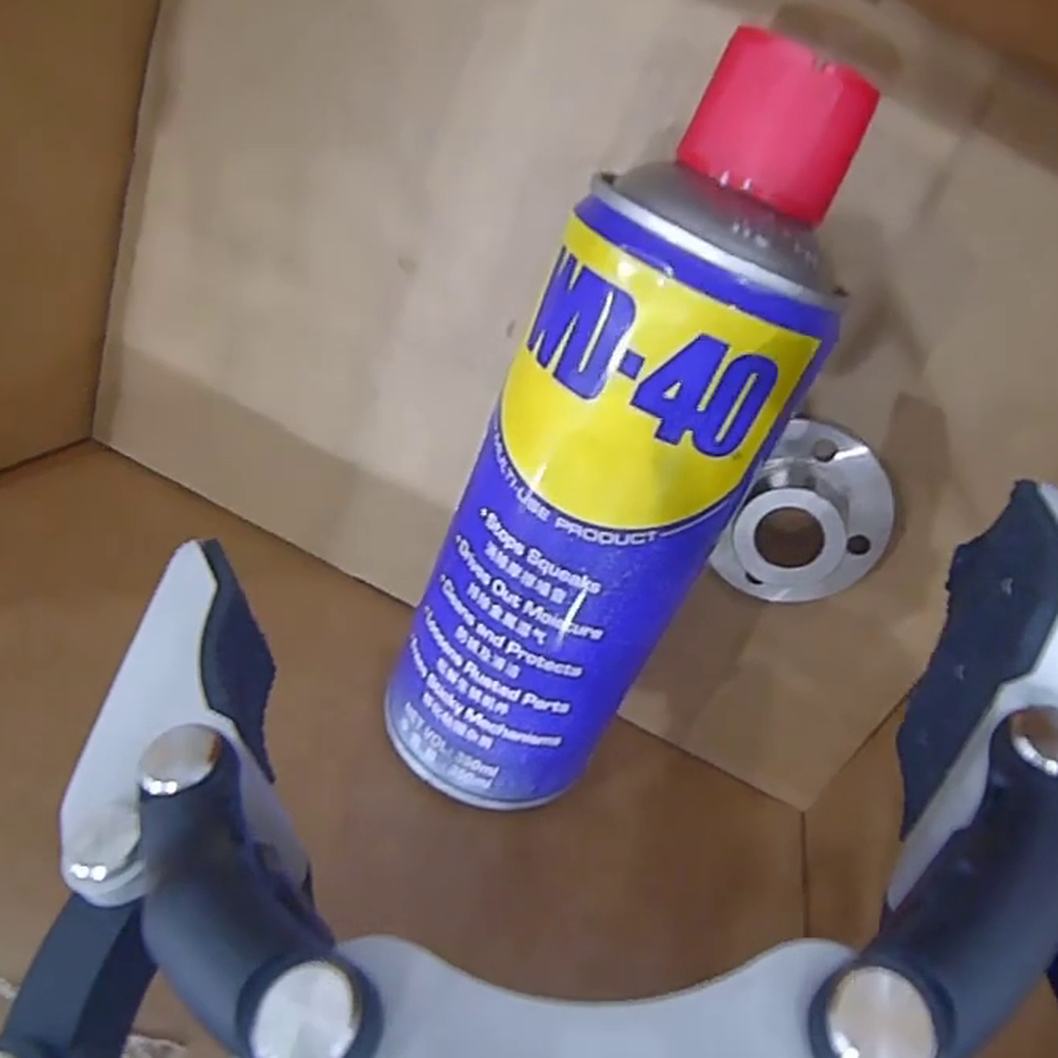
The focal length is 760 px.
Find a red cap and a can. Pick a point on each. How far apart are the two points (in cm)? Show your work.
Red cap: at (780, 114), depth ≈ 14.3 cm
Can: at (621, 456), depth ≈ 15.6 cm
Gap across the image ≈ 7.2 cm
Depth gap = 15.6 − 14.3 = 1.3 cm
Distance = √(gap across the image² + depth gap²) = √(7.2² + 1.3²) = 7.3 cm
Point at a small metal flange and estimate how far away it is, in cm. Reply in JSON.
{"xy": [811, 521], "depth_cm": 20.4}
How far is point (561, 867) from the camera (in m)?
0.209
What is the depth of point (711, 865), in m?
0.232
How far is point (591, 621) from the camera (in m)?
0.176
